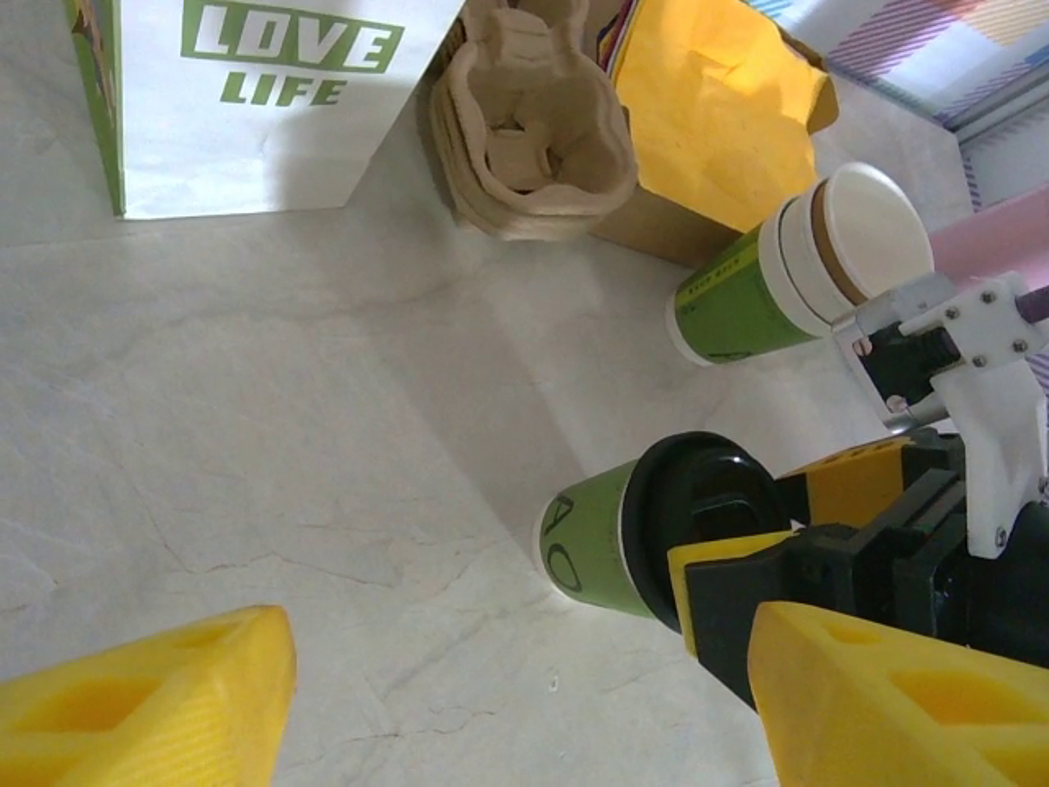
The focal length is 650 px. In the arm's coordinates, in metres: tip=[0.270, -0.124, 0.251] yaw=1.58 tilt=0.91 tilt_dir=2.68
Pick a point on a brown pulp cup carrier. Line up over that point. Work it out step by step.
Brown pulp cup carrier: pixel (533, 133)
Going straight down, the gripper lands at: (259, 623)
Gap right in the picture ≈ 0.120 m
Gap up in the picture ≈ 0.281 m
Picture right, in the arm's axes = (cos(yaw), sin(yaw)) = (cos(1.58), sin(1.58)) = (-0.009, 1.000)
Picture up, in the arm's axes = (-sin(yaw), cos(yaw)) = (-1.000, -0.009)
Move = gap right × picture right + gap up × picture up = 0.120 × (-0.009, 1.000) + 0.281 × (-1.000, -0.009) = (-0.282, 0.117) m
Target = tip + move = (0.270, -0.124) + (-0.282, 0.117) = (-0.012, -0.007) m
Distance to move = √((-0.282)² + 0.117²) = 0.305 m
Lined up before moving (within 0.02 m)? 0.305 ≥ 0.02, so no
